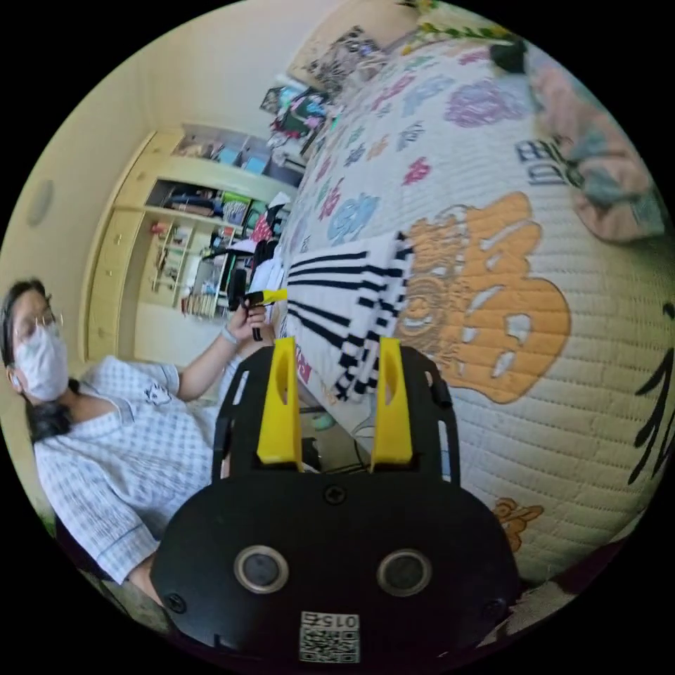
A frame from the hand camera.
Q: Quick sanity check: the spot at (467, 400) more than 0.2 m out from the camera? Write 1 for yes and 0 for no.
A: 0
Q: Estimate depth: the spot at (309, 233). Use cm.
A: 49.2 cm
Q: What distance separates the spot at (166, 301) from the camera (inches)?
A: 84.6 in
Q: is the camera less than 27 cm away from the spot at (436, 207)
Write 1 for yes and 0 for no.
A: 1
